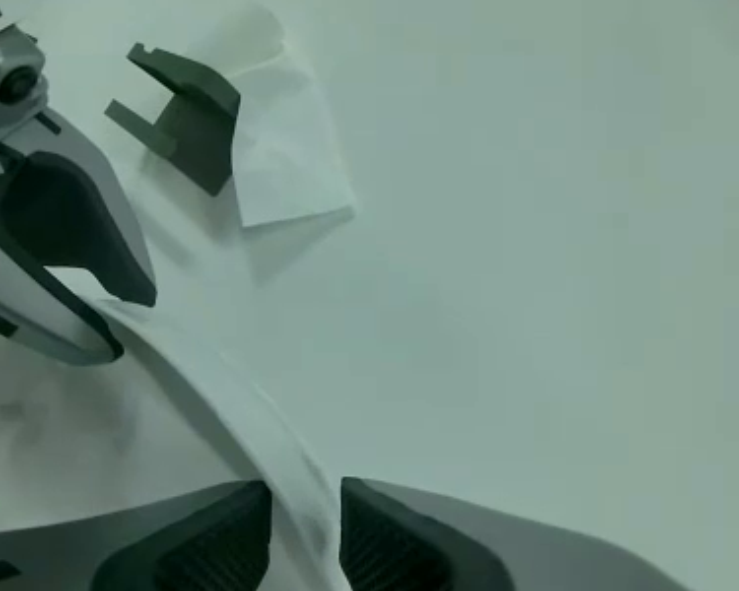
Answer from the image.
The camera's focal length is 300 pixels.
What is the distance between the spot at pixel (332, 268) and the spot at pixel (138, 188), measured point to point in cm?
29 centimetres
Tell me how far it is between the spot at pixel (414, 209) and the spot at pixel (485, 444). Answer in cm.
22 centimetres
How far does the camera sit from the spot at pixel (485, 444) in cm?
25 centimetres
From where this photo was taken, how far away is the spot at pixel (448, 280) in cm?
26 centimetres
